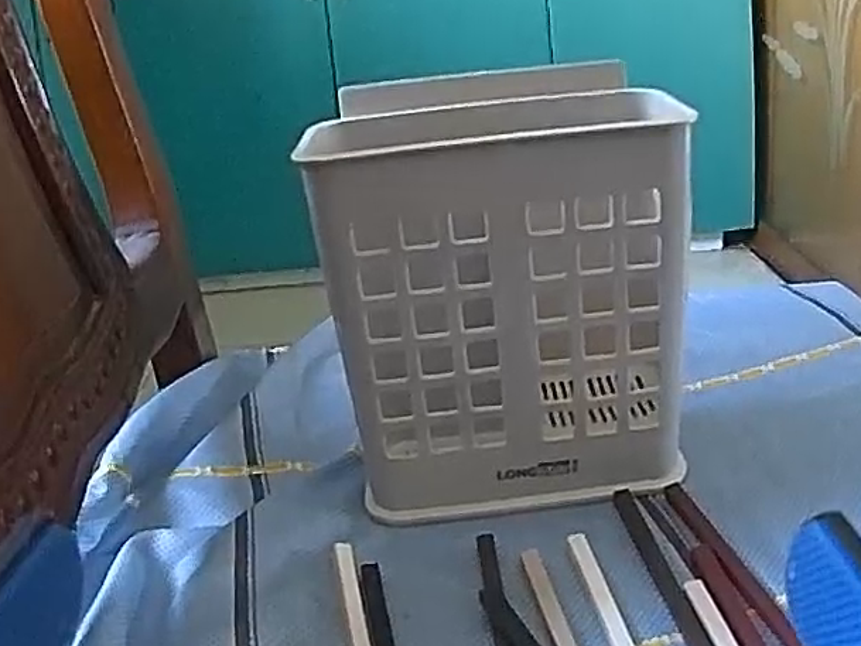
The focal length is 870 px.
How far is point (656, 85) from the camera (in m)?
1.697
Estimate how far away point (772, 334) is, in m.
0.469
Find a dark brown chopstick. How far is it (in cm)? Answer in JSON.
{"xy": [487, 544], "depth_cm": 33.9}
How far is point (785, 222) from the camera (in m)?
1.689
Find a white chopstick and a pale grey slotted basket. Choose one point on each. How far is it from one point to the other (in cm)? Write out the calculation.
White chopstick: pixel (581, 551), depth ≈ 32.5 cm
Pale grey slotted basket: pixel (504, 226), depth ≈ 31.7 cm
Gap across the image ≈ 12.9 cm
Depth gap = 32.5 − 31.7 = 0.8 cm
Straight-line distance = √(gap across the image² + depth gap²) = √(12.9² + 0.8²) = 12.9 cm
